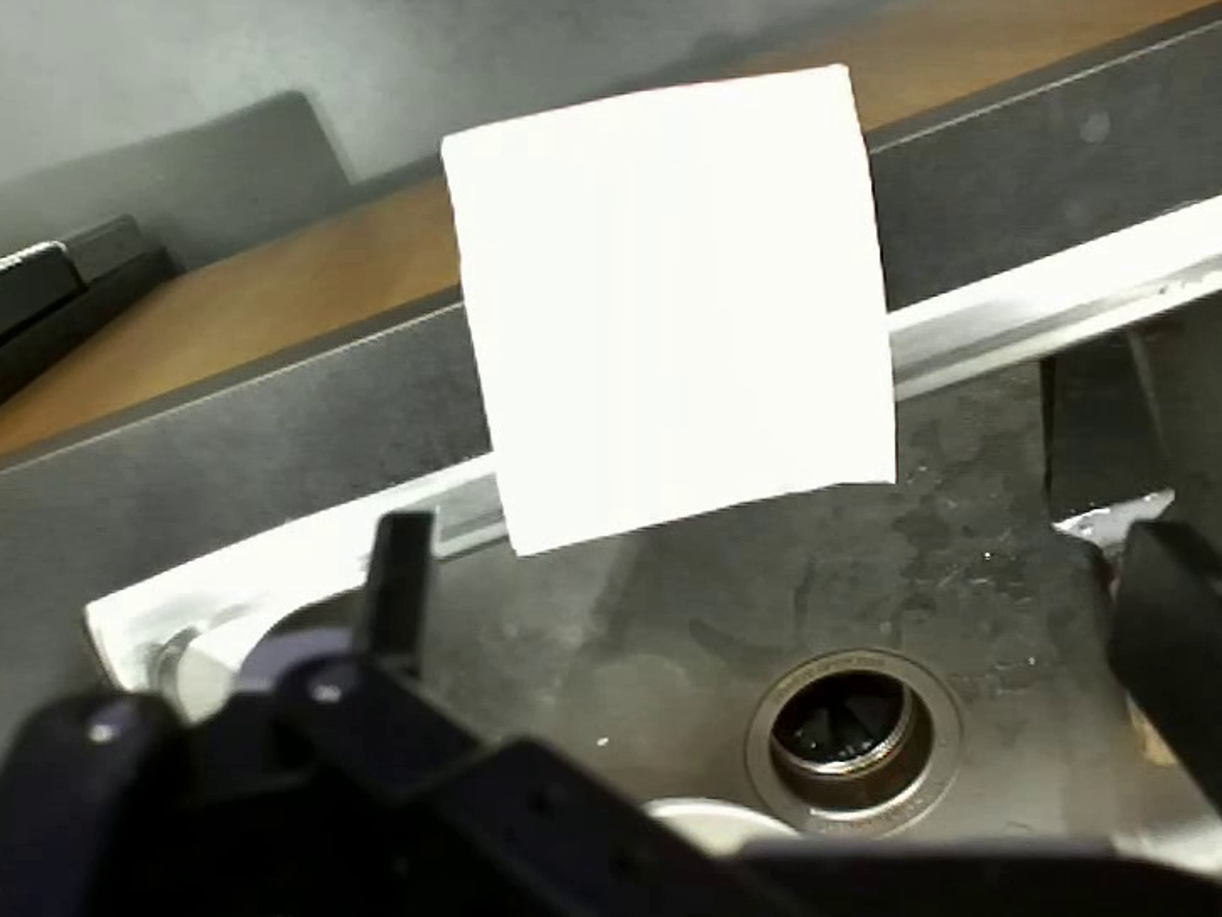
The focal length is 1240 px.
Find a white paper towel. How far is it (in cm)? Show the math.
Location: (663, 208)
Edges: (641, 92), (716, 507)
Size in the image = sqrt((716 - 641)^2 + (507 - 92)^2) = 422 px
Actual size ≈ 15.0 cm
Depth = focal length * actual size / size in the image = 1240 * 15.0 / 422 = 44.1 cm
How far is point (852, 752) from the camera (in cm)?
68.9
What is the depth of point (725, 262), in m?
0.426
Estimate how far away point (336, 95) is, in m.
1.203
